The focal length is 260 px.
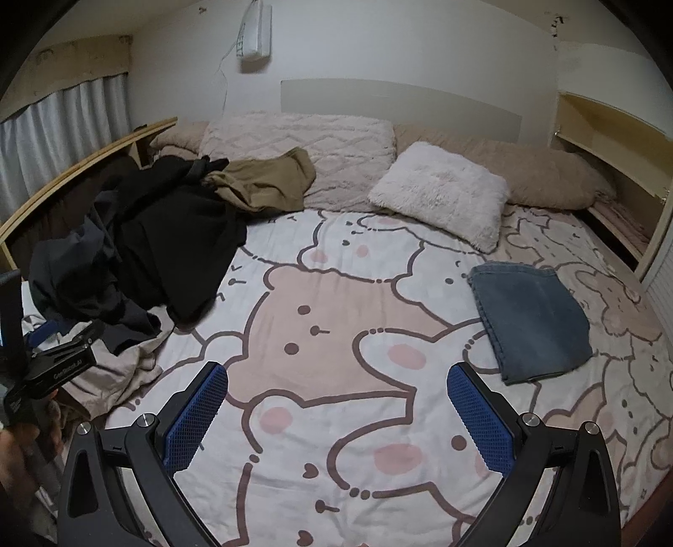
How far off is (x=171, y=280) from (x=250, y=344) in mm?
208

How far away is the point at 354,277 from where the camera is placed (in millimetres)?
539

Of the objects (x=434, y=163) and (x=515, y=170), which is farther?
(x=515, y=170)

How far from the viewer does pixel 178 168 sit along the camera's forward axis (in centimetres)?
47.7

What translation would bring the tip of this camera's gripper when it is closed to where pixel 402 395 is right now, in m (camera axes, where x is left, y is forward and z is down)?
(-0.090, 0.220, 0.120)

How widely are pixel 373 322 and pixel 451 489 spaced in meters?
0.30

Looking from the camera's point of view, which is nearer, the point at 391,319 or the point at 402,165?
the point at 391,319

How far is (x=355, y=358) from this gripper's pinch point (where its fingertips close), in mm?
283

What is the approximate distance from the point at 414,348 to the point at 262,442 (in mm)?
279

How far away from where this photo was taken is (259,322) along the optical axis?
45.1cm

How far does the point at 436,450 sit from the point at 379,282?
13.40 inches

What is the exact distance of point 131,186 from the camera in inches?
16.31

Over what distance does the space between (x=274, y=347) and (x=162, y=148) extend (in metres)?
0.98

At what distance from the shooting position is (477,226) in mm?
594

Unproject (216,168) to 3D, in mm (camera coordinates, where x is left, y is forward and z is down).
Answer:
(338, 600, -331)

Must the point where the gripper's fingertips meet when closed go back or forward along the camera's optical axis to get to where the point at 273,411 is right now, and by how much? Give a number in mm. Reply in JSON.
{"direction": "forward", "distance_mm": 201}

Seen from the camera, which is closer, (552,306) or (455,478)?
(455,478)

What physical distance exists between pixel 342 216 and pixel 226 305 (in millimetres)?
418

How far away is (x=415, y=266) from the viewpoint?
1.855 feet

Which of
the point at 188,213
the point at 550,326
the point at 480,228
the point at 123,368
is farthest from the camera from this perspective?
the point at 480,228

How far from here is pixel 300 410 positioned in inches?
13.13

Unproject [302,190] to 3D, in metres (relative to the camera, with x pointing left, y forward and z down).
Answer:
(0.114, 0.743, -0.297)

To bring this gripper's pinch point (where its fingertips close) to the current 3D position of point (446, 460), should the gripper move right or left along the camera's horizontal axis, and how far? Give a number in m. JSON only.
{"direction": "right", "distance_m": 0.140}

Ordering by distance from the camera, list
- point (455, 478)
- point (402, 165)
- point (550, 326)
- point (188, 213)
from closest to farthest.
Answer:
point (455, 478)
point (550, 326)
point (188, 213)
point (402, 165)

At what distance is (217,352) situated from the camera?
1.316ft

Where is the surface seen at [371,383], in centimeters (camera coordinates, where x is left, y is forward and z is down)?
(-4.7, 36.7, 14.1)

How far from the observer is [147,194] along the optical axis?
16.78 inches
